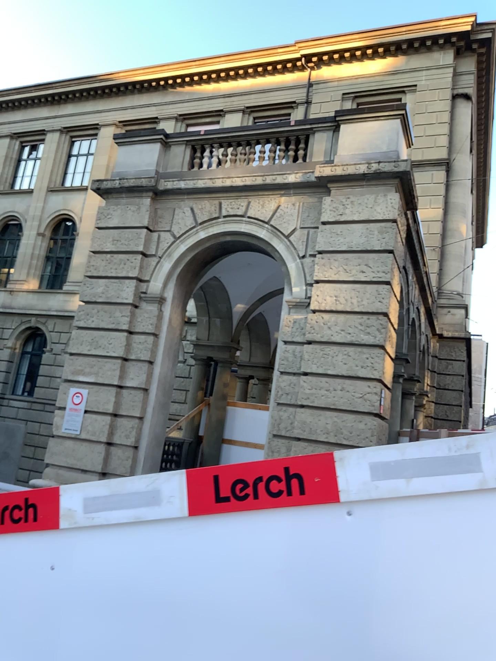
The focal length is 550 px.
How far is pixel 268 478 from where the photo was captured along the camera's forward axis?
5.64 feet

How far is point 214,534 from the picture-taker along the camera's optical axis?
1.76 m

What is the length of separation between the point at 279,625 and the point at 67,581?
2.51 ft

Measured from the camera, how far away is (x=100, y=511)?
1.89 m

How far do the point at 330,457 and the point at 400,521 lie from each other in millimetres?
264

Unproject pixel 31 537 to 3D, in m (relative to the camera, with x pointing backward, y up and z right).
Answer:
(-1.98, -0.77, -0.78)

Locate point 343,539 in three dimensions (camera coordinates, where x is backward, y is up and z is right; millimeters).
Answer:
(-1622, -637, 284)

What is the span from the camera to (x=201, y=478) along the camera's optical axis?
1808 millimetres

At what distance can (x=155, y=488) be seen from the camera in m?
1.84

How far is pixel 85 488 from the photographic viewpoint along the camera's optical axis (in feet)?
6.36

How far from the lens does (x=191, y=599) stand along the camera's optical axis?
1.73m

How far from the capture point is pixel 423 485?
62.0 inches

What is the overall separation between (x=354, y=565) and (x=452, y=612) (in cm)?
28

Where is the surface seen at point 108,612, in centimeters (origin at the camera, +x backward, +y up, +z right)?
(-182, -95, -46)

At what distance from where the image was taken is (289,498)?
66.7 inches
